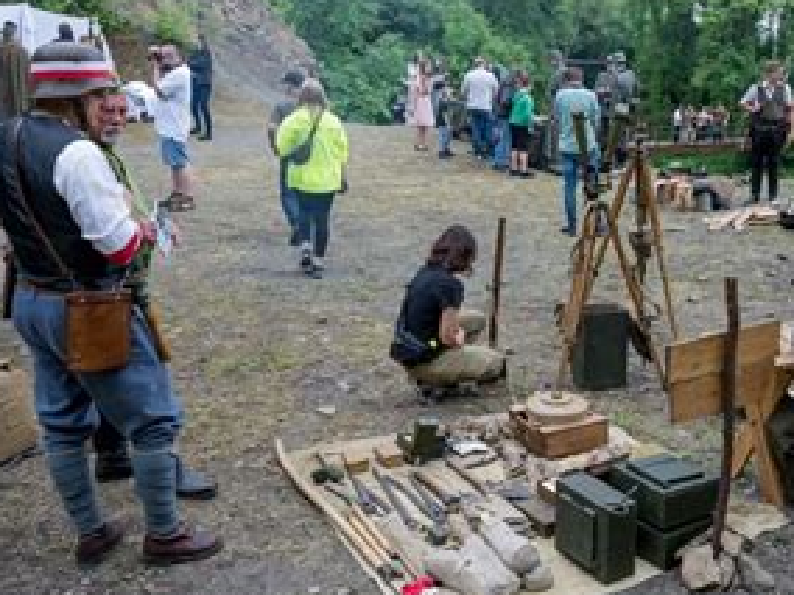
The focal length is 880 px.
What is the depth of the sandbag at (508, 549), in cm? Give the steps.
Edges: (482, 516), (534, 569)
Physical size ≈ 32.9 cm
Size in pixels = √((534 - 482)² + (569 - 516)²) = 74 px
Depth = focal length · physical size / size in pixels = 880 · 32.9 / 74 = 391.2 cm
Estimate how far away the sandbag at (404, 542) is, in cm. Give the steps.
Edges: (374, 519), (427, 561)
Physical size ≈ 32.3 cm
Size in pixels = √((427 - 374)² + (561 - 519)²) = 68 px
Depth = focal length · physical size / size in pixels = 880 · 32.3 / 68 = 418.0 cm
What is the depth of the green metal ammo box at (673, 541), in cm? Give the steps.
Edges: (637, 527), (711, 524)
Physical size ≈ 34.3 cm
Size in pixels = √((711 - 637)² + (527 - 524)²) = 74 px
Depth = focal length · physical size / size in pixels = 880 · 34.3 / 74 = 407.9 cm
